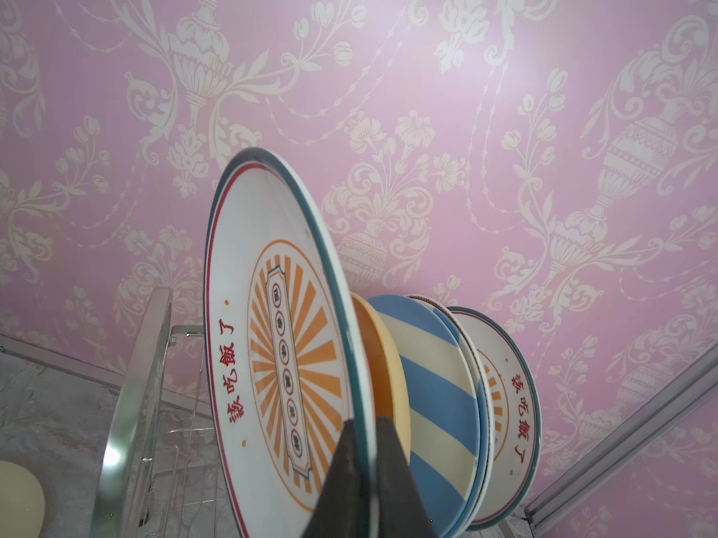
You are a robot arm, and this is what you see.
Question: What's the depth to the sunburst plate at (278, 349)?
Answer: approximately 17.2 cm

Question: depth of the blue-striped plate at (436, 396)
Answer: approximately 25.5 cm

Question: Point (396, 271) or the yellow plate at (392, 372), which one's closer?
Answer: the yellow plate at (392, 372)

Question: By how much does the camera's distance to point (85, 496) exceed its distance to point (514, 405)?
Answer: approximately 15.9 cm

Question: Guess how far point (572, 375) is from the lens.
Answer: approximately 54.1 cm

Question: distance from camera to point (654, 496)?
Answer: approximately 52.7 cm

